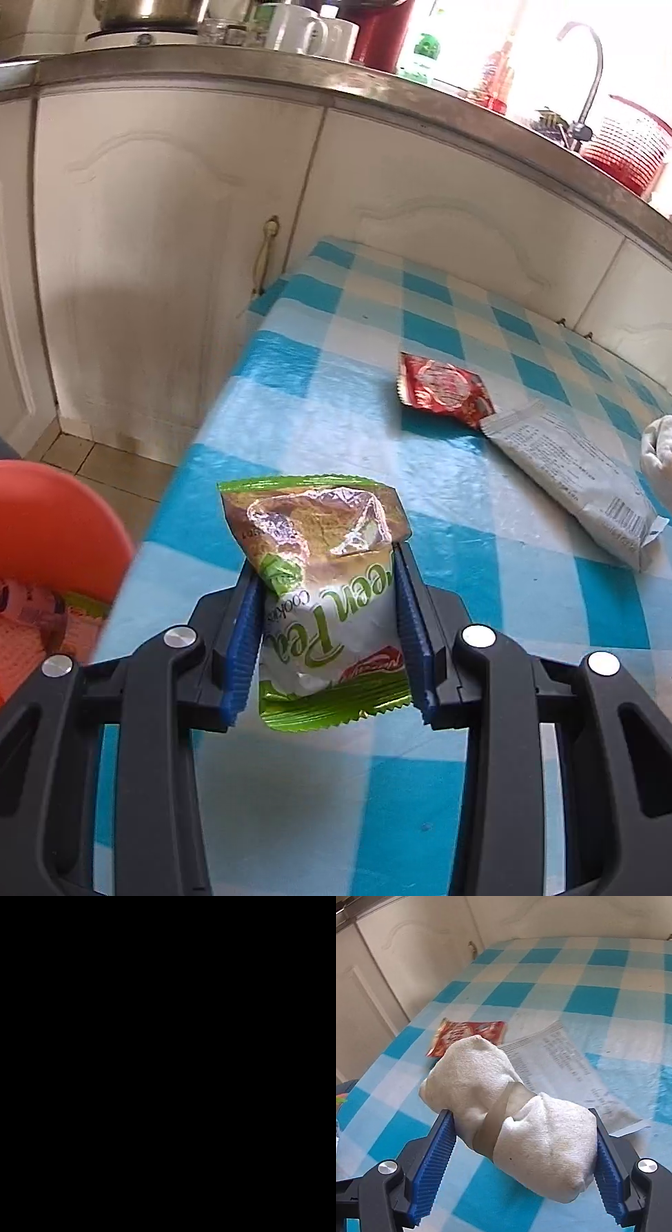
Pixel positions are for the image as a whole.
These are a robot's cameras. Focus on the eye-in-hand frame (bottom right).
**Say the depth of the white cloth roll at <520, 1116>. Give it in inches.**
It's about 4.1 in away.

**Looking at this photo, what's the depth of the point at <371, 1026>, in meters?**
The depth is 0.772 m.

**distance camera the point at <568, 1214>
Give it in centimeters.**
Estimated at 14.4 cm.

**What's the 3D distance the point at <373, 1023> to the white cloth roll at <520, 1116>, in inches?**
About 32.0 in apart.

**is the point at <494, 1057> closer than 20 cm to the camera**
yes

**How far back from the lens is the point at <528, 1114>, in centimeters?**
The depth is 10.2 cm.

